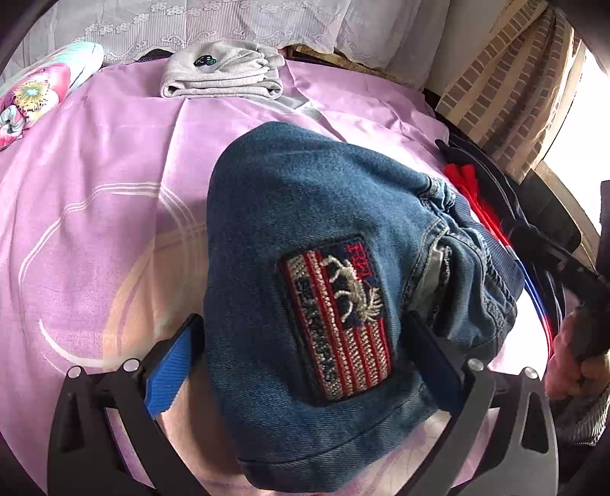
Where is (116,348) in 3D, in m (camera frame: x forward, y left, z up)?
(0.080, 0.091, -0.048)

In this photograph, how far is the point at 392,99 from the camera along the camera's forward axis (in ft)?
1.887

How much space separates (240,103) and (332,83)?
328 mm

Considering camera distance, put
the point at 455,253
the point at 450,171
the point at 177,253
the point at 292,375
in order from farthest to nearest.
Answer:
the point at 450,171 → the point at 177,253 → the point at 455,253 → the point at 292,375

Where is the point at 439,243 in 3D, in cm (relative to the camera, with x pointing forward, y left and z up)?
(10.5, -7.0, 0.4)

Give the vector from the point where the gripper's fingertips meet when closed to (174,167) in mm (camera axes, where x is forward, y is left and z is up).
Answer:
(43, 111, 107)

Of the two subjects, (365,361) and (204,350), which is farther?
(204,350)

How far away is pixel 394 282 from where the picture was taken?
3.58 inches

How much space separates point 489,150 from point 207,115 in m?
0.766

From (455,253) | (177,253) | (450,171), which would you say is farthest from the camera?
(450,171)

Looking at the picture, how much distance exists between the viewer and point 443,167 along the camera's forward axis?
1.399ft

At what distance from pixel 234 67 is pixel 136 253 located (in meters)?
0.407

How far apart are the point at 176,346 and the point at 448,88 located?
85.1 centimetres

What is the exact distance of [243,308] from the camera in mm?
84

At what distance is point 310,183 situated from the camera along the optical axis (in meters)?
0.089

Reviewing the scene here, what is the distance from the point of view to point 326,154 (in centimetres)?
10.0

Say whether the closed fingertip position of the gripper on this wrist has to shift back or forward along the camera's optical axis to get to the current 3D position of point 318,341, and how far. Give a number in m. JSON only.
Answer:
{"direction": "back", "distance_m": 0.054}

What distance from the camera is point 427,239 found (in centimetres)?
10.5

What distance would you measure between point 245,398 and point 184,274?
0.077 meters

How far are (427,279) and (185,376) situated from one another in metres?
0.120

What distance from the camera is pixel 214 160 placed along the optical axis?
194 millimetres

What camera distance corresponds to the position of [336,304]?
0.256 feet

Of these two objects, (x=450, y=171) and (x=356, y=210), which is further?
(x=450, y=171)

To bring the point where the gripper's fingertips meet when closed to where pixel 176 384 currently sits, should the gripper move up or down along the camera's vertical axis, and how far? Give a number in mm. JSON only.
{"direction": "down", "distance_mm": 19}

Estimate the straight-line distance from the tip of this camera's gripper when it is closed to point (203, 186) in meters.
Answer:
0.123

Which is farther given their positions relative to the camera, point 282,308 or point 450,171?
point 450,171

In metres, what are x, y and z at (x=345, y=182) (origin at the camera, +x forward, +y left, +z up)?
(0.096, -0.019, 0.029)
